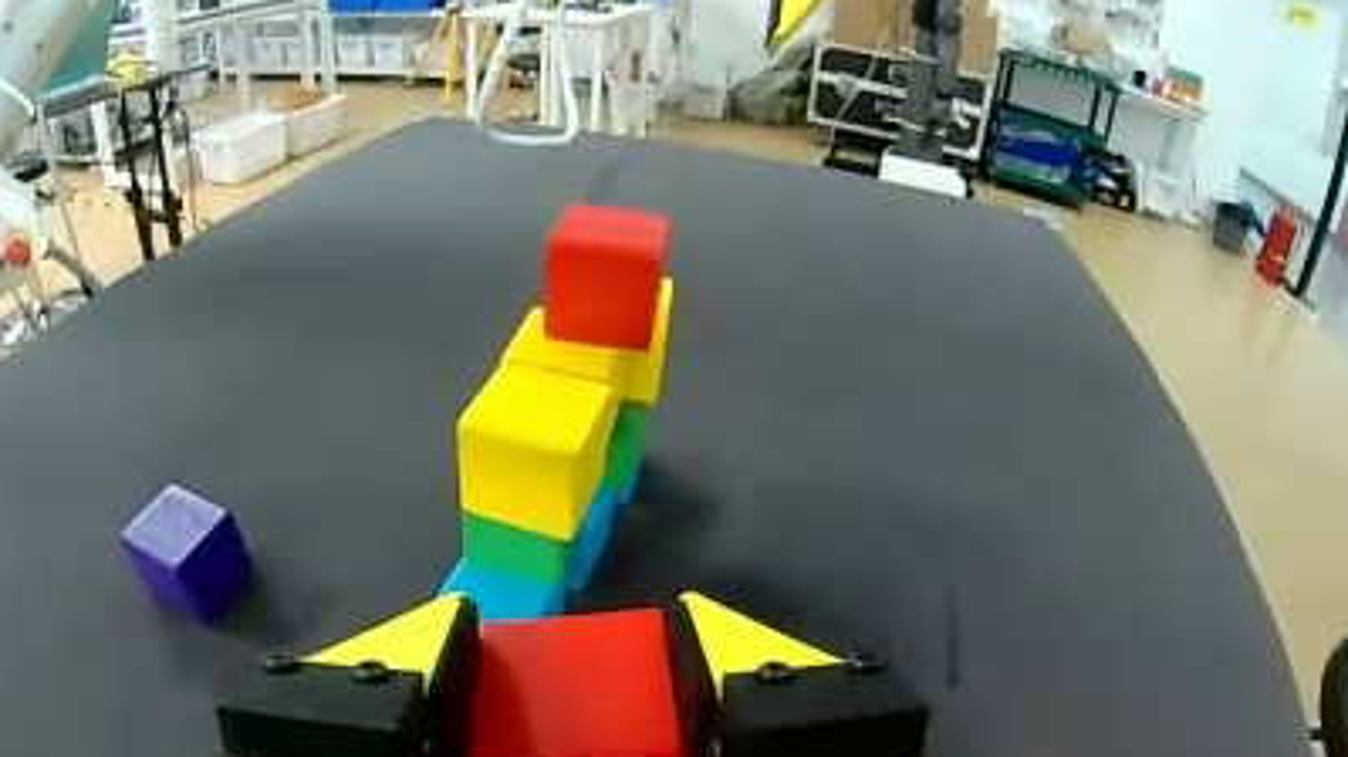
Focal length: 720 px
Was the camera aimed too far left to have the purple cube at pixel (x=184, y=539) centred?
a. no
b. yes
a.
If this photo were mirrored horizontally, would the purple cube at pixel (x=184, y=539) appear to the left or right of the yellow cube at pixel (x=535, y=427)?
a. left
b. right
b.
